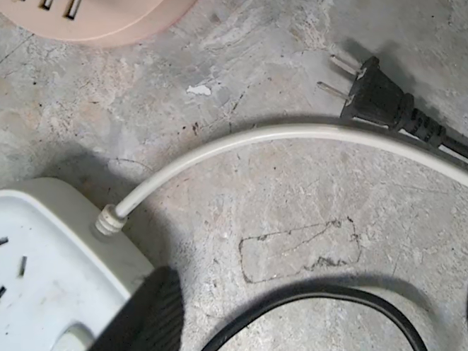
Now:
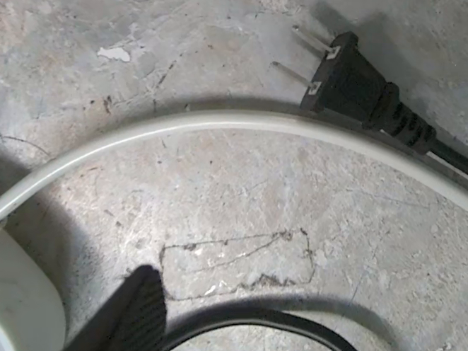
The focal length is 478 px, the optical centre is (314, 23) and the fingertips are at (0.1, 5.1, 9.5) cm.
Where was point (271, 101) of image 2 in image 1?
[317, 116]
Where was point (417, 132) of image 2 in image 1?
[430, 130]
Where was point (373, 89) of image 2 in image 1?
[394, 98]
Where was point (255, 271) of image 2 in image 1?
[314, 254]
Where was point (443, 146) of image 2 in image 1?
[453, 141]
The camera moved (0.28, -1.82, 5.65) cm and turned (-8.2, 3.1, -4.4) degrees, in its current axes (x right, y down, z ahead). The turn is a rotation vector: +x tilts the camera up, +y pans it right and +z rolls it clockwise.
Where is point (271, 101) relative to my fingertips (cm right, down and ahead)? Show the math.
Same point in image 1: (317, 116)
Lens distortion: small, but non-square pixels can throw off triangulation
Depth by eye ≈ 17.2 cm
Right of the camera ≈ -1.6 cm
Down from the camera ≈ 2.6 cm
Offset = (right, down, depth) - fingertips = (-1.6, 2.6, 17.2) - (0.1, 5.1, 9.5) = (-1.7, -2.5, 7.7) cm
Between the fingers? no
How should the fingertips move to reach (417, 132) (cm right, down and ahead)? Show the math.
Same point in image 1: (430, 130)
Lens distortion: small
Corrected for the turn = (430, 130) rotated by (8.2, -3.1, 4.4) degrees = (395, 66)
Parallax in y = 66 - 132 = -66 px
Pixels from centre = 66 - 23 = 43 px
Depth = (focal length * move down - pixels from centre * move ahead) / parallax = (478 * (-1.82) - 43 * 5.65) / (-66) = (-869.96 - 242.95) / (-66) = -1112.91 / (-66) = 16.9 cm
Right of the camera ≈ 3.6 cm
Down from the camera ≈ 3.6 cm
Offset = (right, down, depth) - fingertips = (3.6, 3.6, 16.9) - (0.1, 5.1, 9.5) = (3.5, -1.5, 7.4) cm
Between the fingers? no
